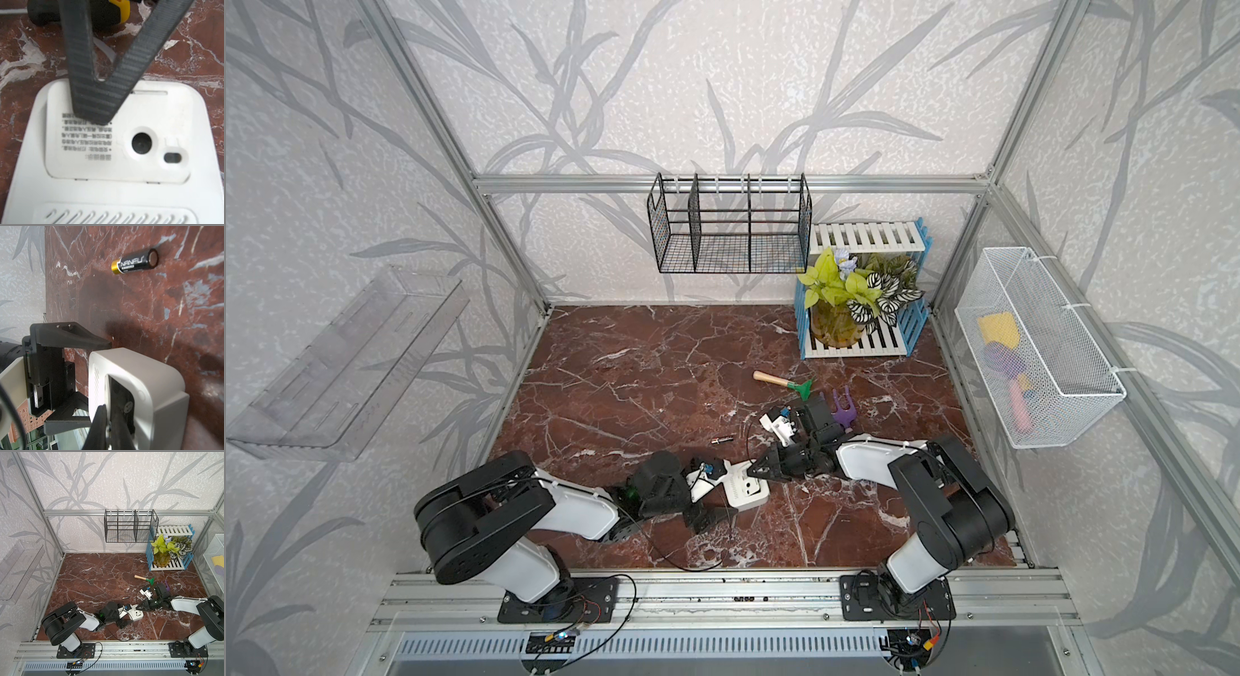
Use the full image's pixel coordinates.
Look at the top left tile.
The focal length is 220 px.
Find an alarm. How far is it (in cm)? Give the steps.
Location: (115, 201)
Edge pixels: (12, 179), (223, 187)
Size in the image = sqrt((223 - 12)**2 + (187 - 179)**2) = 211 px
Real size ~ 8.0 cm
Distance from the camera = focal length * real size / size in the image = 220 * 8.0 / 211 = 8.3 cm
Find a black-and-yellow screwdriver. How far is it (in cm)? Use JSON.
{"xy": [104, 12], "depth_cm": 18.1}
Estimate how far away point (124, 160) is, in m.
0.083
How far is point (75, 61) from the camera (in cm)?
8.0
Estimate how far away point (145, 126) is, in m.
0.084
